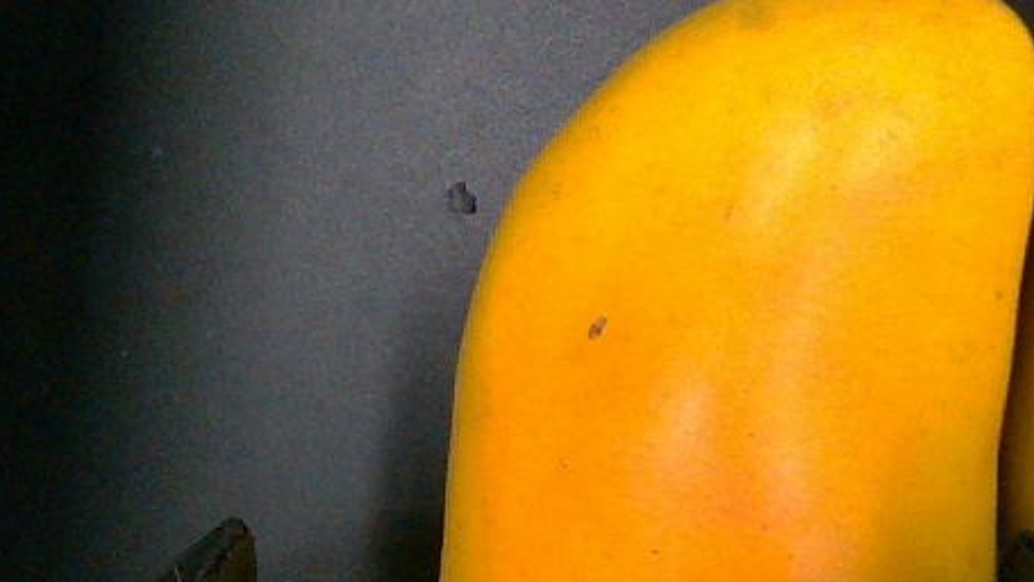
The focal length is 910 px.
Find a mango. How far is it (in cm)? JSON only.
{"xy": [737, 258], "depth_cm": 7.9}
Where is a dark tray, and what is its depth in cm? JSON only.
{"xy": [167, 142], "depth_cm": 13.8}
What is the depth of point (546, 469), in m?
0.08
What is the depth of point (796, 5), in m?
0.08
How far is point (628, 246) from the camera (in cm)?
8.2
